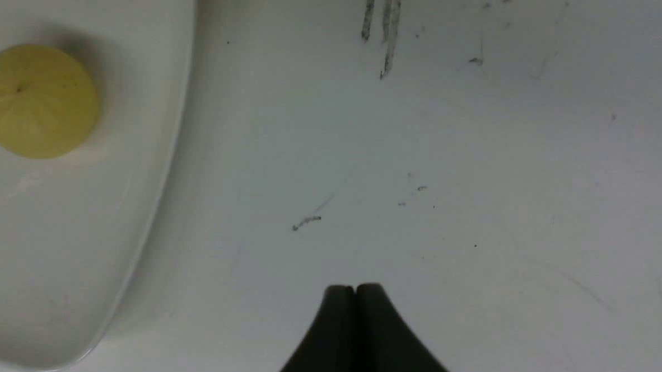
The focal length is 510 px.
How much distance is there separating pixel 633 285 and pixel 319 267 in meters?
0.155

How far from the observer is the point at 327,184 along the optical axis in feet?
0.871

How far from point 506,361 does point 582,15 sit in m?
0.177

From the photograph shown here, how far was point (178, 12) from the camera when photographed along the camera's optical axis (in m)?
0.258

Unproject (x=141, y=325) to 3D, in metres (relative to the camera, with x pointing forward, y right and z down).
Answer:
(0.271, -0.102, 0.075)

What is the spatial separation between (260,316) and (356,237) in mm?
65

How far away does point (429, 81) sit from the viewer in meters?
0.263

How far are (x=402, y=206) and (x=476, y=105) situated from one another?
0.209 ft

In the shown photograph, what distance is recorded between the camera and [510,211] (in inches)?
10.17

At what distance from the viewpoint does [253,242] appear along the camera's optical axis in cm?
26.8

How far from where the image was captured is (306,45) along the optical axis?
0.879 ft

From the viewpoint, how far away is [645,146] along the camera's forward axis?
255mm

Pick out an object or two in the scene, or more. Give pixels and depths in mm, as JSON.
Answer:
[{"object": "yellow bun", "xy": [36, 99], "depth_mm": 242}, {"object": "plate", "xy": [75, 260], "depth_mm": 272}]

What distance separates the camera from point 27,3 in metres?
0.275

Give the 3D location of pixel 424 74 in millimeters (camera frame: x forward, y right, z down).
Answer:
(263, 48, -58)
